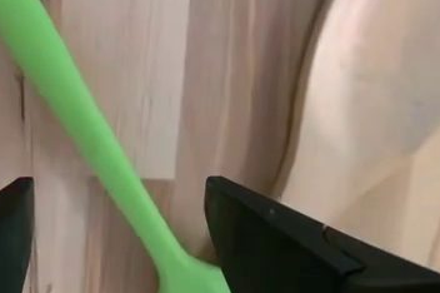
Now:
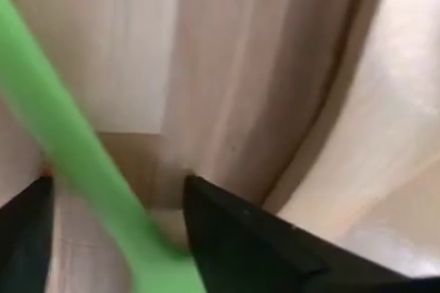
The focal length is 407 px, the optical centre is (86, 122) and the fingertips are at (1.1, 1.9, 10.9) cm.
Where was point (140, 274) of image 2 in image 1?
[167, 279]
